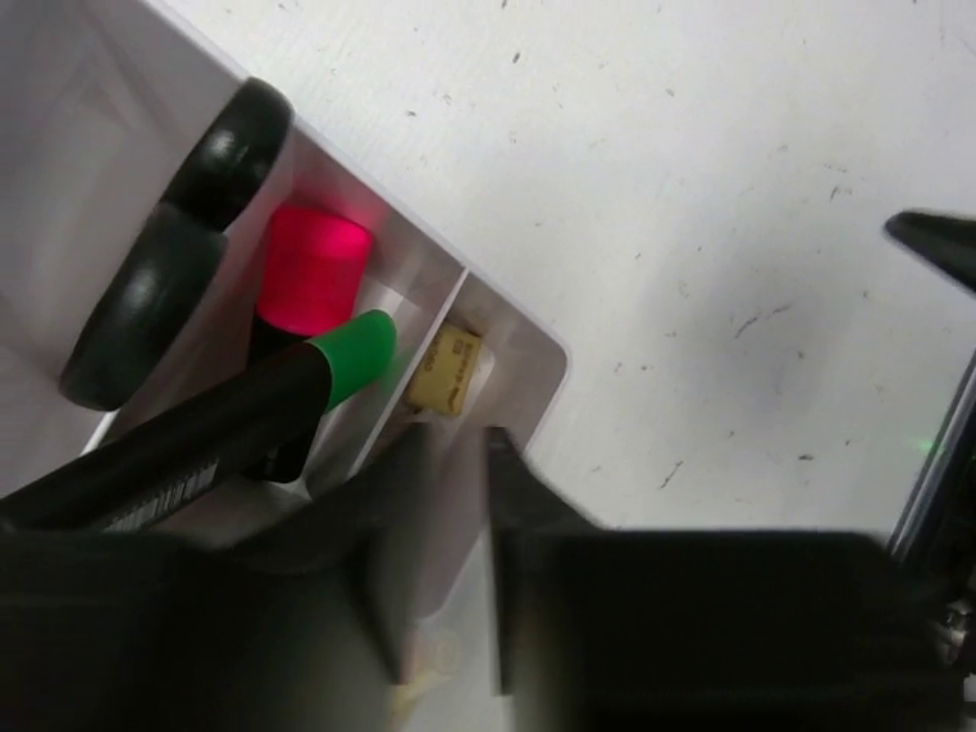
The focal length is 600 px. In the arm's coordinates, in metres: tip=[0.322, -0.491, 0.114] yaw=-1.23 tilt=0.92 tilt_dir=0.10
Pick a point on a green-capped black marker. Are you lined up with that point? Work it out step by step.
Green-capped black marker: pixel (354, 354)
Where the gripper would land if it went straight down: (395, 413)
Offset right in the picture: about -0.023 m
Offset up in the picture: about 0.021 m
Picture right, in the arm's axes = (cos(yaw), sin(yaw)) = (cos(-1.23), sin(-1.23)) = (0.334, -0.942)
Picture up, in the arm's axes = (-sin(yaw), cos(yaw)) = (0.942, 0.334)
Move = offset right * picture right + offset up * picture up = -0.023 * (0.334, -0.942) + 0.021 * (0.942, 0.334) = (0.012, 0.029) m
Target = tip + move = (0.322, -0.491) + (0.012, 0.029) = (0.334, -0.462) m
Length of the move = sqrt(0.012^2 + 0.029^2) = 0.031 m
Lined up (within 0.02 m)? 0.031 >= 0.02, so no
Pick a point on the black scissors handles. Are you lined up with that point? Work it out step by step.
Black scissors handles: pixel (168, 258)
Where the gripper would land if it went straight down: (395, 413)
Offset right in the picture: about -0.056 m
Offset up in the picture: about 0.034 m
Picture right, in the arm's axes = (cos(yaw), sin(yaw)) = (cos(-1.23), sin(-1.23)) = (0.334, -0.942)
Picture up, in the arm's axes = (-sin(yaw), cos(yaw)) = (0.942, 0.334)
Move = offset right * picture right + offset up * picture up = -0.056 * (0.334, -0.942) + 0.034 * (0.942, 0.334) = (0.013, 0.064) m
Target = tip + move = (0.322, -0.491) + (0.013, 0.064) = (0.335, -0.427) m
Length of the move = sqrt(0.013^2 + 0.064^2) = 0.065 m
Lined up (within 0.02 m)? 0.065 >= 0.02, so no
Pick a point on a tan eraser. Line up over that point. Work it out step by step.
Tan eraser: pixel (444, 371)
Where the gripper would land if it went straight down: (395, 413)
Offset right in the picture: about 0.016 m
Offset up in the picture: about 0.016 m
Picture right, in the arm's axes = (cos(yaw), sin(yaw)) = (cos(-1.23), sin(-1.23)) = (0.334, -0.942)
Picture up, in the arm's axes = (-sin(yaw), cos(yaw)) = (0.942, 0.334)
Move = offset right * picture right + offset up * picture up = 0.016 * (0.334, -0.942) + 0.016 * (0.942, 0.334) = (0.020, -0.010) m
Target = tip + move = (0.322, -0.491) + (0.020, -0.010) = (0.342, -0.501) m
Length of the move = sqrt(0.020^2 + (-0.010)^2) = 0.022 m
Lined up already (within 0.02 m)? 0.022 >= 0.02, so no
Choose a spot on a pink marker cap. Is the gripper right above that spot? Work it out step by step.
Pink marker cap: pixel (314, 267)
Where the gripper would land if it went straight down: (395, 413)
Offset right in the picture: about -0.033 m
Offset up in the picture: about 0.045 m
Picture right, in the arm's axes = (cos(yaw), sin(yaw)) = (cos(-1.23), sin(-1.23)) = (0.334, -0.942)
Picture up, in the arm's axes = (-sin(yaw), cos(yaw)) = (0.942, 0.334)
Move = offset right * picture right + offset up * picture up = -0.033 * (0.334, -0.942) + 0.045 * (0.942, 0.334) = (0.031, 0.046) m
Target = tip + move = (0.322, -0.491) + (0.031, 0.046) = (0.353, -0.445) m
Length of the move = sqrt(0.031^2 + 0.046^2) = 0.055 m
Lined up (within 0.02 m)? 0.055 >= 0.02, so no
